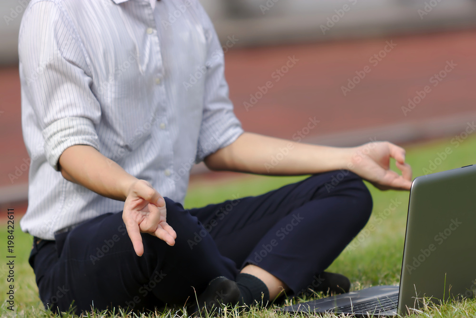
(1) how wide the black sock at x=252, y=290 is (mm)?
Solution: Something like 86 mm.
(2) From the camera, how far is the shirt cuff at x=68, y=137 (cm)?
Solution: It's roughly 181.4 cm from the lens.
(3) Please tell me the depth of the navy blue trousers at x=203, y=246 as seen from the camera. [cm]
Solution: Looks like 179.2 cm.
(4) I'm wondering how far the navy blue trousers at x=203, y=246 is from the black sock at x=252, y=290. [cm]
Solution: 16.2 cm
